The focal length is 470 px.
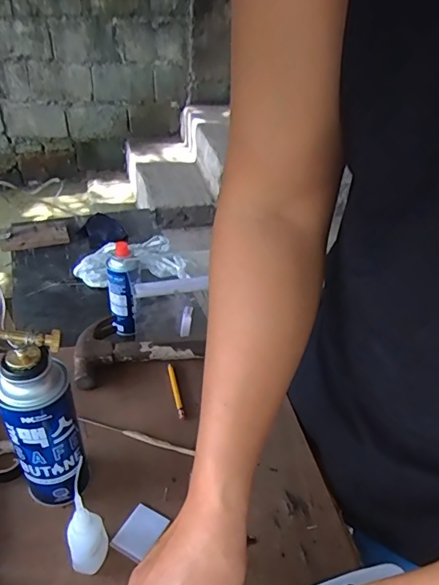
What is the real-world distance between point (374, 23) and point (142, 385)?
1.594ft

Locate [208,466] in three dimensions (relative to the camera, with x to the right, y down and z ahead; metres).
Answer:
(-0.008, 0.133, 0.343)

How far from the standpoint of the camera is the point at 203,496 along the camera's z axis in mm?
336

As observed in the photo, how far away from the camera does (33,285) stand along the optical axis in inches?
44.13

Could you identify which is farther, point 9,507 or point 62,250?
point 62,250

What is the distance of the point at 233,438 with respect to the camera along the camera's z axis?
34.5 centimetres

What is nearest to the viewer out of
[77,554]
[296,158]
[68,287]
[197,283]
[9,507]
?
[296,158]

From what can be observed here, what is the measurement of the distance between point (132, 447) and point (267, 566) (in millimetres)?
197

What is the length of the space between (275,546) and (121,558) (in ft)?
0.512

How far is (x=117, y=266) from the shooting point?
0.911 metres

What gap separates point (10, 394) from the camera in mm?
386

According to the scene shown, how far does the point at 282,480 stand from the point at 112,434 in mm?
207

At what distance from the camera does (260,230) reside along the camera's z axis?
1.189 feet

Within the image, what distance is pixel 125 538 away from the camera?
0.441 m

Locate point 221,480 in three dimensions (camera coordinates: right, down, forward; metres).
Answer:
(0.001, 0.141, 0.336)

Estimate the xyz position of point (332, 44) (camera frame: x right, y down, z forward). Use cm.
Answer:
(5.8, -12.6, 27.2)

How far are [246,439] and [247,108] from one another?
0.229 meters

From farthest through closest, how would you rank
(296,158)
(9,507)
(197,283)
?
(197,283) → (9,507) → (296,158)

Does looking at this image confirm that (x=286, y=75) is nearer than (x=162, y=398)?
Yes

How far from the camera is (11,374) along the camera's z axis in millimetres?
372

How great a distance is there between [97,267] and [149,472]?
705mm

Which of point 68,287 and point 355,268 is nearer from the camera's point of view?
point 355,268

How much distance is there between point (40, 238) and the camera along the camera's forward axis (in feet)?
4.165
